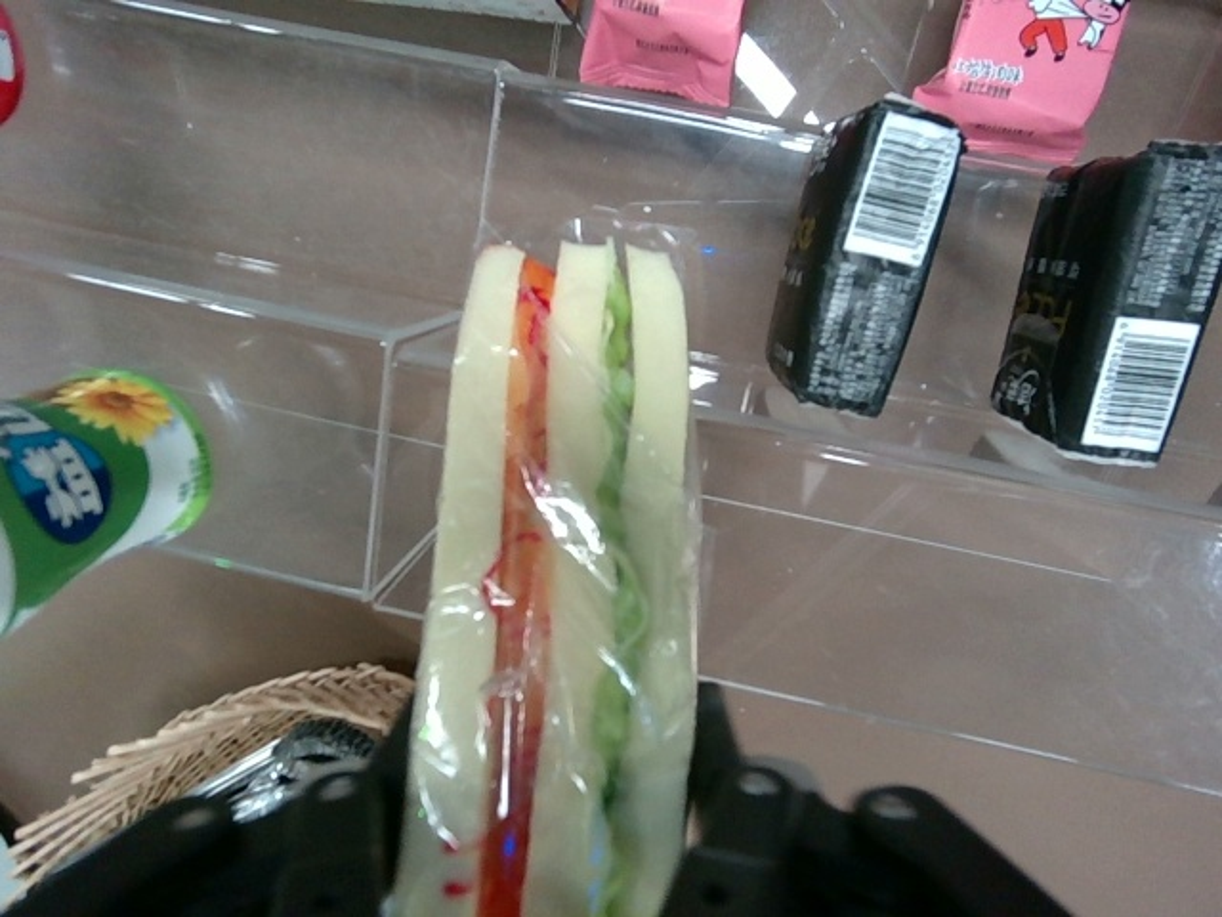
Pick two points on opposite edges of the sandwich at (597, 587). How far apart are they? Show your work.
True size ≈ 4.4 cm
Endpoints: (433, 571), (693, 597)
Size in the image = sqrt((693 - 433)^2 + (597 - 571)^2) = 261 px
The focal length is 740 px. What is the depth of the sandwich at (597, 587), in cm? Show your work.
Distance = focal length * true size / size in the image = 740 * 4.4 / 261 = 12.5 cm
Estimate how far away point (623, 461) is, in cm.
13.3
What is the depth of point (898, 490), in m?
0.190
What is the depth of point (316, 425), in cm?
20.2
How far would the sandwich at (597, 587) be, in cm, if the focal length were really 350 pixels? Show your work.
Distance = focal length * true size / size in the image = 350 * 4.4 / 261 = 5.9 cm
